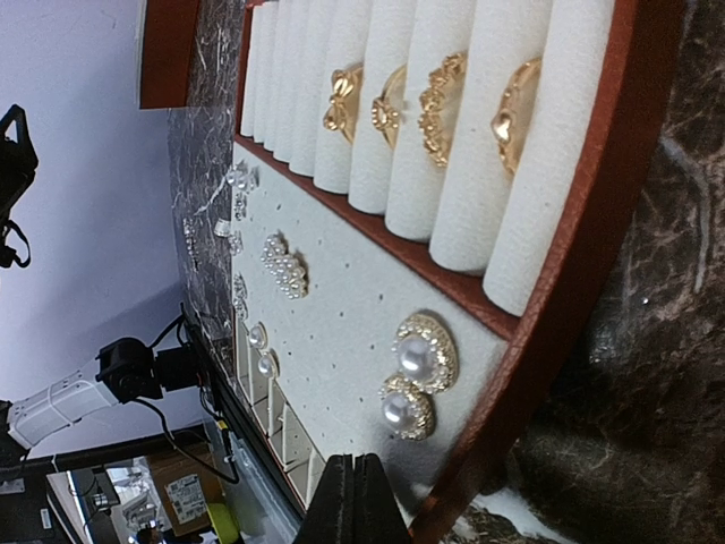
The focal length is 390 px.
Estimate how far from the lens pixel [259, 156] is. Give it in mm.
136
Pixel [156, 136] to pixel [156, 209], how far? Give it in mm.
140
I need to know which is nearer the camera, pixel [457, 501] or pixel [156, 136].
pixel [457, 501]
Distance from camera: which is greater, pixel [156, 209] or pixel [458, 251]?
pixel [156, 209]
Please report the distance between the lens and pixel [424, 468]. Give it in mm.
78
